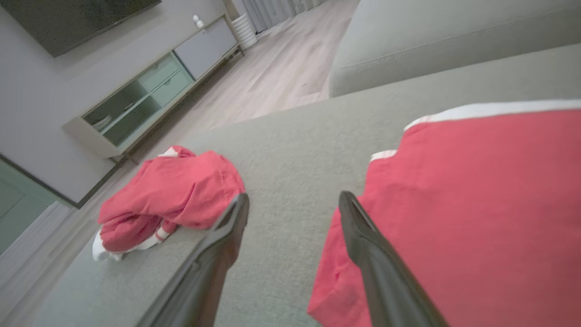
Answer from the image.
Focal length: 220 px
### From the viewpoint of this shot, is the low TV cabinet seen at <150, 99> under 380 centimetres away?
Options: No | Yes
Yes

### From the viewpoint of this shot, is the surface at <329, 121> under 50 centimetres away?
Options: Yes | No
Yes

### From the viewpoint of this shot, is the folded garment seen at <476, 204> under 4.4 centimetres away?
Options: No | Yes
No

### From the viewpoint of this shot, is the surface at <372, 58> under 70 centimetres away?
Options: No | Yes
Yes

